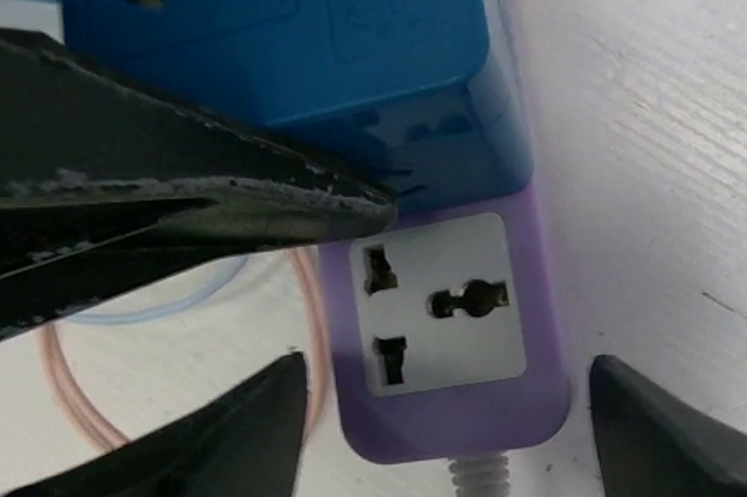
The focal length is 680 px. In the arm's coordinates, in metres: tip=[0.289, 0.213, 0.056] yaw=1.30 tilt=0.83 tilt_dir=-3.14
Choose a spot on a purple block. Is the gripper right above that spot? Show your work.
Purple block: at (506, 415)
Spot straight below the gripper: (447, 371)
Gap right in the picture: about 0.017 m
Gap up in the picture: about -0.006 m
Picture right, in the arm's axes = (cos(yaw), sin(yaw)) = (cos(1.30), sin(1.30)) = (0.267, 0.964)
Picture up, in the arm's axes = (-sin(yaw), cos(yaw)) = (-0.964, 0.267)
Move = gap right * picture right + gap up * picture up = 0.017 * (0.267, 0.964) + (-0.006) * (-0.964, 0.267) = (0.010, 0.015) m
New position = tip + move = (0.289, 0.213) + (0.010, 0.015) = (0.299, 0.228) m
Distance to move = sqrt(0.010^2 + 0.015^2) = 0.018 m
Lined up (within 0.02 m)? 0.018 < 0.02, so yes
